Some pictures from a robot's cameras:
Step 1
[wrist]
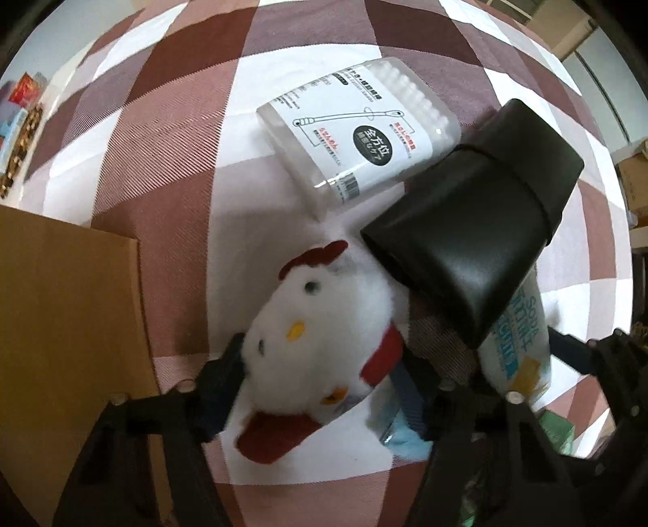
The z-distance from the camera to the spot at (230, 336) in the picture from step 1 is 5 inches.
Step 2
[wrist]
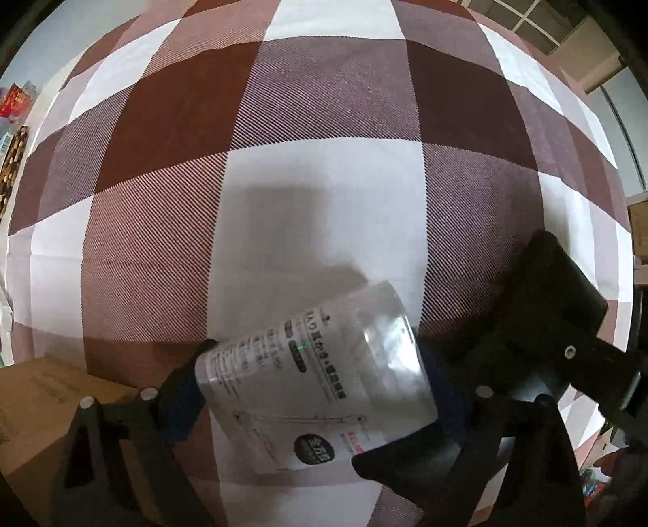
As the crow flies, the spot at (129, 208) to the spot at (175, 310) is 3 inches.
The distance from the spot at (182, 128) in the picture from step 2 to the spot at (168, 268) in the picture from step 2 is 3 inches.
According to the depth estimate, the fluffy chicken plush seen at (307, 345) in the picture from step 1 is 3 inches from the camera.
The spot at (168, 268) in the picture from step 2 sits 5 inches from the camera.
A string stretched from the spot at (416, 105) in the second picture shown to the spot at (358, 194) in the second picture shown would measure 3 inches.
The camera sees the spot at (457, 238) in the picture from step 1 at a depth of 3 inches.
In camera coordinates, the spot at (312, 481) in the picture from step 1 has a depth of 5 inches.
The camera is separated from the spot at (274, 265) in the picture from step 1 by 5 inches.
